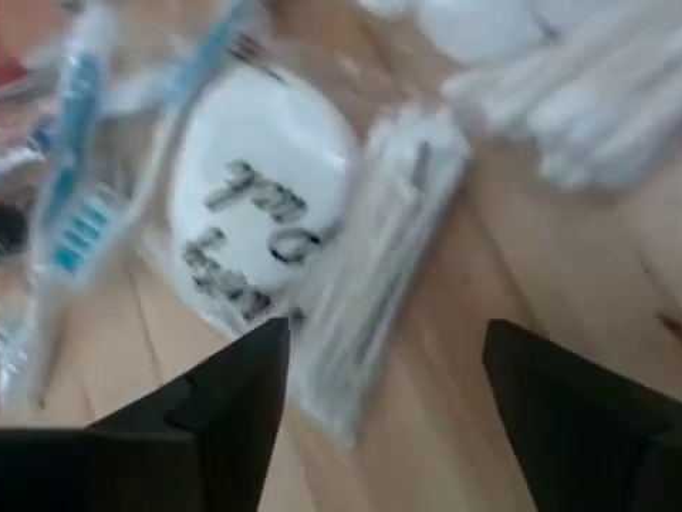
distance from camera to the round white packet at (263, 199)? roughly 12.1 cm
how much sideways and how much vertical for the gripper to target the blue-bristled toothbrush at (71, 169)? 11.4 cm left, 2.6 cm up
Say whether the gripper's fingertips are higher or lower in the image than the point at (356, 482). higher
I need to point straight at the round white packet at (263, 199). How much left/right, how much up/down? 3.2 cm left, 2.7 cm up
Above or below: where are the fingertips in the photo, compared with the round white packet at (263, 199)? below
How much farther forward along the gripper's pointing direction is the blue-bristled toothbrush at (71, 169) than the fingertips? roughly 7.8 cm
